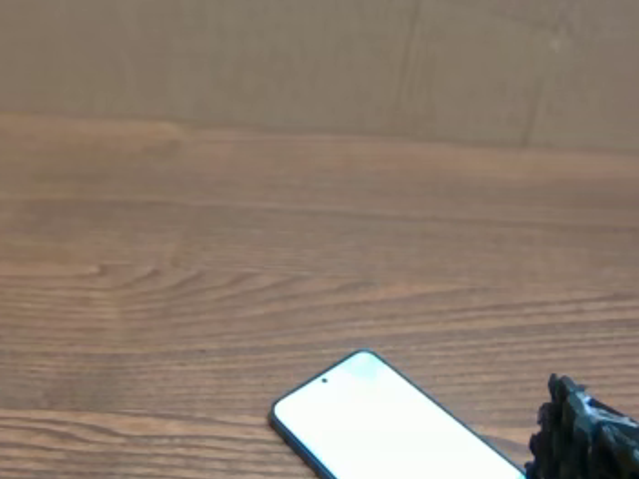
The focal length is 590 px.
Question: how much further forward from the fingertips to the phone
Answer: 0.12 meters more.

Question: How far do the fingertips need to slide left or right to match up with the phone?
Answer: Around 0.07 meters right.

Question: For alignment with the phone, how much vertical motion in the tool frame does the gripper need?
Answer: 0.16 meters down relative to the gripper axis.

